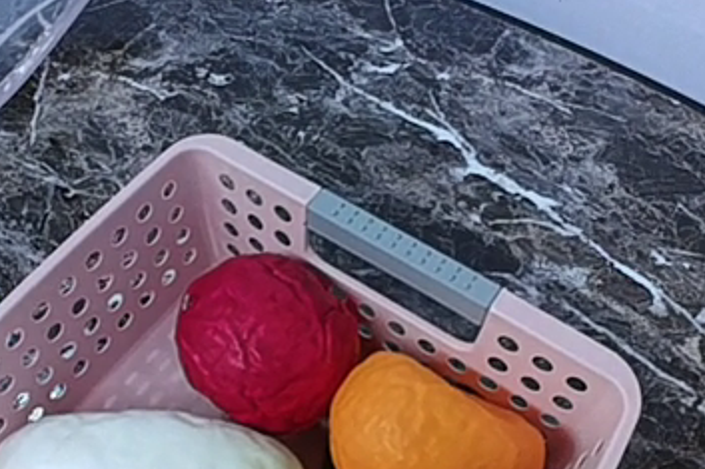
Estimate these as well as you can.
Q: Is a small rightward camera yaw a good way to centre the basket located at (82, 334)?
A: no
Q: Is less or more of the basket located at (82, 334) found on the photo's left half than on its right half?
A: more
